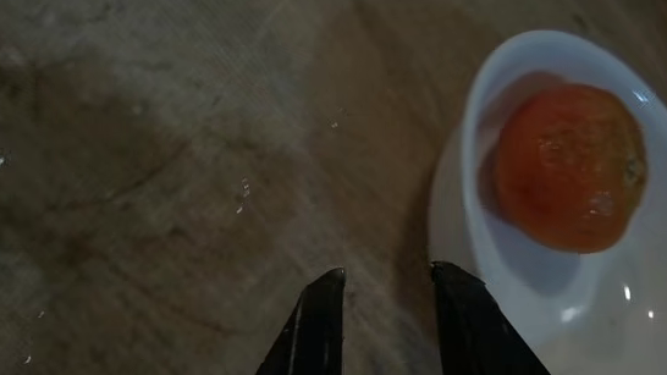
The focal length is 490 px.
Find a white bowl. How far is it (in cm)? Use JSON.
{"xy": [629, 324], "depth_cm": 21.0}
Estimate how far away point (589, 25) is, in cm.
30.1
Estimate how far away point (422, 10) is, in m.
0.21
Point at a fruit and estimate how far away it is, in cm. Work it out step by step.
Pixel: (569, 153)
Edge pixels: (571, 84), (571, 251)
Apparent size = 251 - 84 = 167 px
Physical size ≈ 5.9 cm
Depth = focal length * physical size / apparent size = 490 * 5.9 / 167 = 17.3 cm
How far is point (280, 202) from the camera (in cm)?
14.7
